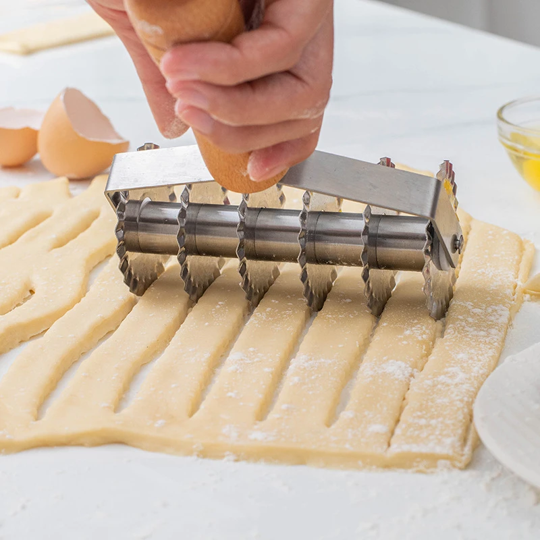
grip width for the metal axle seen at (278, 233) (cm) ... 2
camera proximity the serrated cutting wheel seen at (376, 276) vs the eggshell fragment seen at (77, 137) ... serrated cutting wheel
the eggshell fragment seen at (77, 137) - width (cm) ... 4
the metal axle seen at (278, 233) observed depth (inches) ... 17
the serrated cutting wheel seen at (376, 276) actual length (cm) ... 6
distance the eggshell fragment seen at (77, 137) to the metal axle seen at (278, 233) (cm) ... 15
